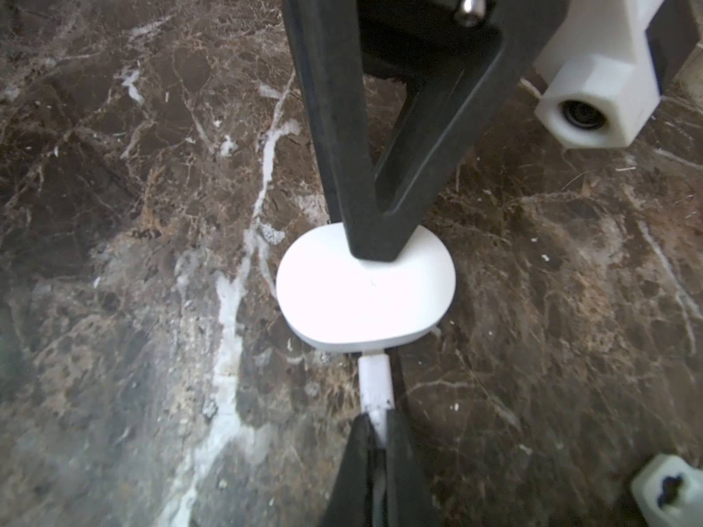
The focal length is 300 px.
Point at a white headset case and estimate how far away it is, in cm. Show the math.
Position in the image: (366, 293)
Edge pixels: (276, 287), (455, 287)
Span in the image = 455 − 276 = 179 px
Actual span ≈ 5.9 cm
Distance from the camera = focal length × actual span ÷ span in the image = 300 × 5.9 ÷ 179 = 9.9 cm
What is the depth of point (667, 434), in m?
0.107
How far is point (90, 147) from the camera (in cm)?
14.0
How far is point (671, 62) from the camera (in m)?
0.105
